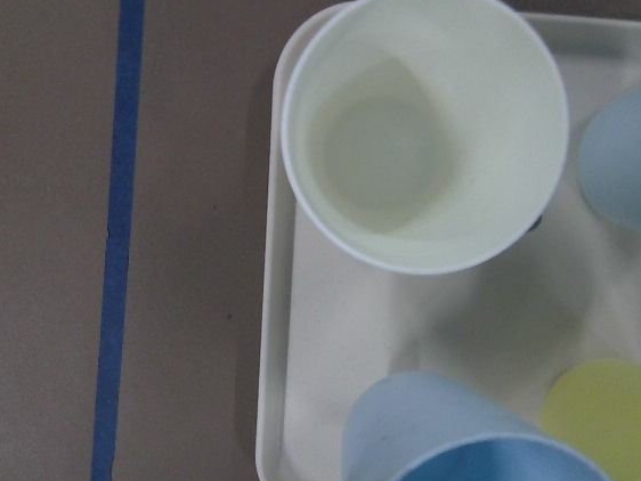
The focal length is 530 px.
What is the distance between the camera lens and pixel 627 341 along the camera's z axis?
23.8 centimetres

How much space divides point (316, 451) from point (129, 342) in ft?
0.31

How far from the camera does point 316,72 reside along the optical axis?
0.16 meters

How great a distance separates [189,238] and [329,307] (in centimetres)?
6.7

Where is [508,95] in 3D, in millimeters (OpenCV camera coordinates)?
(58, -45, 166)

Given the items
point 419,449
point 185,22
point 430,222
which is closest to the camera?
point 419,449

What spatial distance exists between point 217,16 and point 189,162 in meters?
0.06

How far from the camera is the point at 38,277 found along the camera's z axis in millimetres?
224

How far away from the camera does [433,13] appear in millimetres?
150

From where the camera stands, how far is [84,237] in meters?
0.22

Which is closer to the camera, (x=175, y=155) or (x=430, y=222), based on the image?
(x=430, y=222)

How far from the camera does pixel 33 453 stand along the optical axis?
231 millimetres

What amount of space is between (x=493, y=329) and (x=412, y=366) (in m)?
0.04

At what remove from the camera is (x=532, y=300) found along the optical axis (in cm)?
23.4

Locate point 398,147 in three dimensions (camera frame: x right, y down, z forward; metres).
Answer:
(0.033, -0.039, 0.223)

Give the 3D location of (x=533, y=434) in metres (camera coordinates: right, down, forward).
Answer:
(0.061, 0.056, 0.153)

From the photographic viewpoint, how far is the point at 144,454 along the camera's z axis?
0.23 metres

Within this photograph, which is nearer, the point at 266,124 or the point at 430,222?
the point at 430,222

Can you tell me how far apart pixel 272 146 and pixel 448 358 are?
120mm

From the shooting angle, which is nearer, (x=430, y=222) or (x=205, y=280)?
(x=430, y=222)

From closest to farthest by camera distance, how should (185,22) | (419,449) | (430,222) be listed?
(419,449)
(430,222)
(185,22)

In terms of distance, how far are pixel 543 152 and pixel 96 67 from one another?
17.5 centimetres

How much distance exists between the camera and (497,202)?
16.7 centimetres
